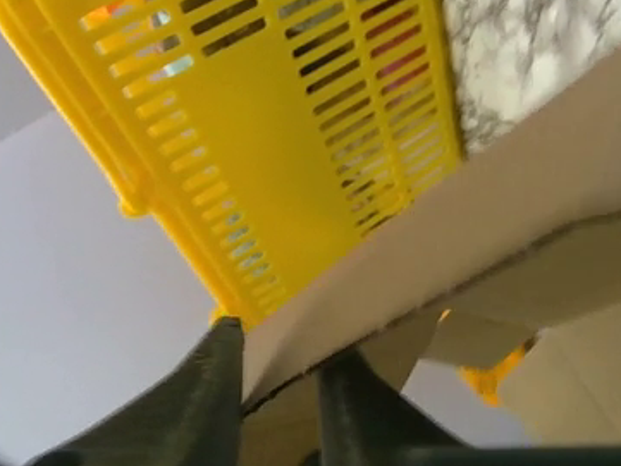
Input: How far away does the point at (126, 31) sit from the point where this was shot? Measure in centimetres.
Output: Estimated at 36.0cm.
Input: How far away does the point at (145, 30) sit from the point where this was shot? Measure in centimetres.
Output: Estimated at 36.4cm.
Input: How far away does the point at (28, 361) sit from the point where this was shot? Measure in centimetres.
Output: Estimated at 83.8cm.
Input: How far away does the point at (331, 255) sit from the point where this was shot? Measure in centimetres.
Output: Estimated at 54.9cm.
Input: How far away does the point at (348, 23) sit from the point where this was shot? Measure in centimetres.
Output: Estimated at 42.4cm.
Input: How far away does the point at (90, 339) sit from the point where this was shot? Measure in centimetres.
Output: Estimated at 84.2cm.
